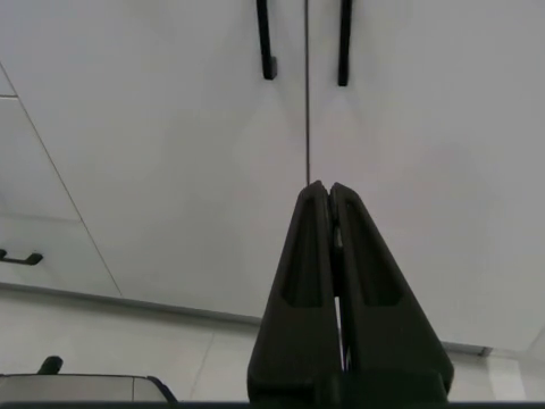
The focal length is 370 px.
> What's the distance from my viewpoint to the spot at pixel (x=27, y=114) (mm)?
528 mm
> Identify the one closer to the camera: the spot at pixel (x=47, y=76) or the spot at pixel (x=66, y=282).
the spot at pixel (x=47, y=76)
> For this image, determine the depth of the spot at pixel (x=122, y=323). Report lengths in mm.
840 mm
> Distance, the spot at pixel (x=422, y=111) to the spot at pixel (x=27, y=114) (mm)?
513 mm
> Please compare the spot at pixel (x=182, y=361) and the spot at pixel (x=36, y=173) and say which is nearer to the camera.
the spot at pixel (x=36, y=173)
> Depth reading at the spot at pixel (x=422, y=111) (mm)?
393 mm
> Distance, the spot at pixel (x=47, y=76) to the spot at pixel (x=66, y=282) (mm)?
459 mm
